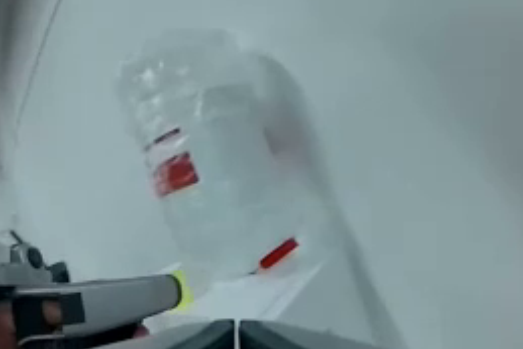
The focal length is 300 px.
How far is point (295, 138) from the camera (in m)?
0.623
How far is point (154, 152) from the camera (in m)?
0.531
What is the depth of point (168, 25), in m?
0.792
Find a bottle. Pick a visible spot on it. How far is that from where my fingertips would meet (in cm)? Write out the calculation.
Where the fingertips would meet: at (223, 314), depth: about 10.7 cm
Bottle: at (186, 91), depth: about 51.0 cm
Forward = object depth - fingertip depth = 51.0 - 10.7 = 40.3 cm
Right of the fingertips: about -8.9 cm
Down from the fingertips: about -18.8 cm
Total distance = sqrt(forward^2 + right^2 + down^2) = sqrt(40.3^2 + (-8.9)^2 + (-18.8)^2) = 45.4 cm
